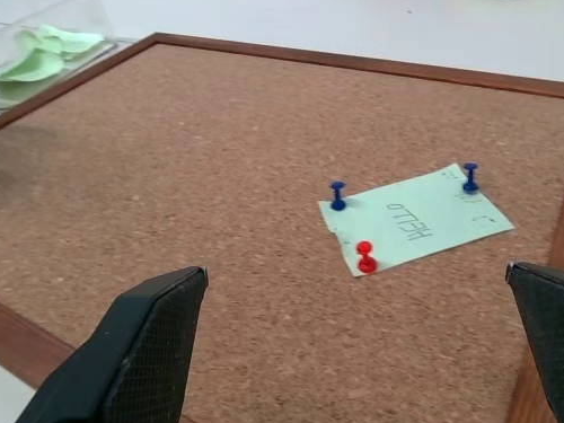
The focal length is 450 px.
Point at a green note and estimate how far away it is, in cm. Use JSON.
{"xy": [416, 218], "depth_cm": 20.1}
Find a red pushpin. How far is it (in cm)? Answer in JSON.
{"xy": [366, 257], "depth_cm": 18.3}
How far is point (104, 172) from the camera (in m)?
0.255
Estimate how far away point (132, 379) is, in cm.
6.5
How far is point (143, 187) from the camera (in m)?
0.240
